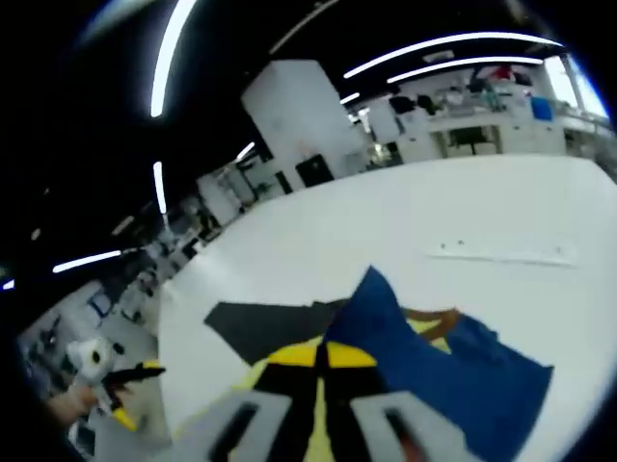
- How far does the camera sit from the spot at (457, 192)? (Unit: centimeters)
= 43.8
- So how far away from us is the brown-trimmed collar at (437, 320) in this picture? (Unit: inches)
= 8.3
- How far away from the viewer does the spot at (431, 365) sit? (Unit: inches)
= 6.3
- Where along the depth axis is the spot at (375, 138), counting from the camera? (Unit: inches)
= 81.9
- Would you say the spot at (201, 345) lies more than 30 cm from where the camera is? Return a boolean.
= True
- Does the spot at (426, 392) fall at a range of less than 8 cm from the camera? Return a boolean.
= False
